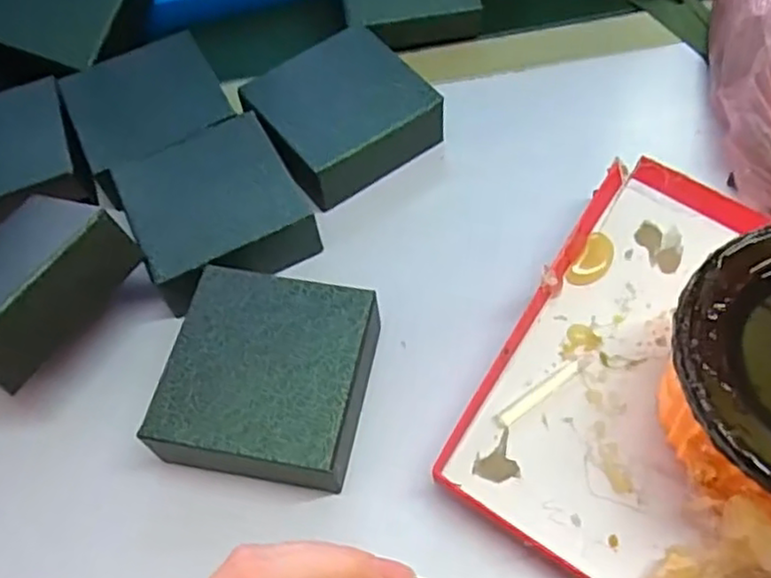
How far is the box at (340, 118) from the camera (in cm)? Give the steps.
Edges: (292, 176), (436, 90)
Actual span ≈ 10.4 cm
Span in pixels = √((436 - 292)² + (176 - 90)²) = 168 px
Focal length ≈ 680 px
Distance from the camera = focal length × actual span / span in pixels = 680 × 10.4 / 168 = 42.1 cm
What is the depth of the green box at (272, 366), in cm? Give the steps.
Edges: (164, 366), (363, 402)
Actual span ≈ 9.8 cm
Span in pixels = √((363 - 164)² + (402 - 366)²) = 202 px
Distance from the camera = focal length × actual span / span in pixels = 680 × 9.8 / 202 = 33.0 cm
